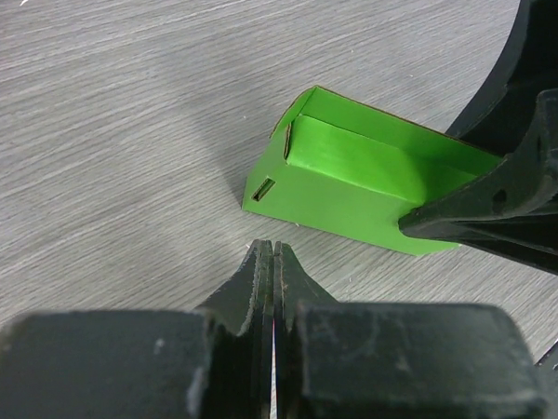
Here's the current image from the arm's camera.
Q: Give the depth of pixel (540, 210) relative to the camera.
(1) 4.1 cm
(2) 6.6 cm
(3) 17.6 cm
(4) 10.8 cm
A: 4
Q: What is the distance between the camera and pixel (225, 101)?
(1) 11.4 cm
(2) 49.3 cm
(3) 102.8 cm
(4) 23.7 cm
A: 4
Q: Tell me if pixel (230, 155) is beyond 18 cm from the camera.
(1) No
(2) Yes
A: 2
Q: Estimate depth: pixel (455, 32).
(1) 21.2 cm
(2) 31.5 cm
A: 2
